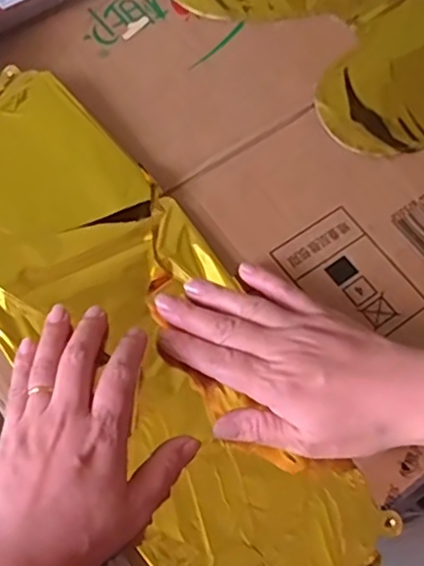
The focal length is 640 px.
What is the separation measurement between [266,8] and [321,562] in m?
0.416

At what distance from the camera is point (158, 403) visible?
1.248 feet

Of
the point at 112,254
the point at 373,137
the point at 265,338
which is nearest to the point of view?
the point at 265,338

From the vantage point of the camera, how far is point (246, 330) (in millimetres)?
381

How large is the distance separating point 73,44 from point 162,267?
8.10 inches

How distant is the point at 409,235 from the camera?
462mm

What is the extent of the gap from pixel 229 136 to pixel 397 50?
0.519ft

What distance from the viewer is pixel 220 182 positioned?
462mm

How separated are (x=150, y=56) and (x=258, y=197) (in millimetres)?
144

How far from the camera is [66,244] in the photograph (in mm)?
421

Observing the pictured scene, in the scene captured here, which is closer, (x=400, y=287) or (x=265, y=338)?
(x=265, y=338)

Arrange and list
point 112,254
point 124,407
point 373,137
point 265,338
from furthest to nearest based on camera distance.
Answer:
point 373,137 → point 112,254 → point 265,338 → point 124,407

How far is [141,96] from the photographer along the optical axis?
0.489 meters

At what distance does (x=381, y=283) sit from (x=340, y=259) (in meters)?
0.031

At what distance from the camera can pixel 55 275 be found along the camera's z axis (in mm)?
410

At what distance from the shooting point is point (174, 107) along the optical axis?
0.488 m

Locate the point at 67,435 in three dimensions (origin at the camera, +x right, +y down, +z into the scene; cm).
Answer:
(-7.6, 8.0, 32.3)

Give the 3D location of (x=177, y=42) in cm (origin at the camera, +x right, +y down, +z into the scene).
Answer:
(-2.8, -17.9, 52.2)

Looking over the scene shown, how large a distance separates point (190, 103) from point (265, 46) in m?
0.078

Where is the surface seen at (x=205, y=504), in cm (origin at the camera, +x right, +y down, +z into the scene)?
(-0.4, 12.8, 35.4)

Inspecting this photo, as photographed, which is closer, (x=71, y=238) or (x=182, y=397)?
(x=182, y=397)

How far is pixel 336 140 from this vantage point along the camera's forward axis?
0.489m

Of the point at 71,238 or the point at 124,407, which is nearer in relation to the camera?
the point at 124,407
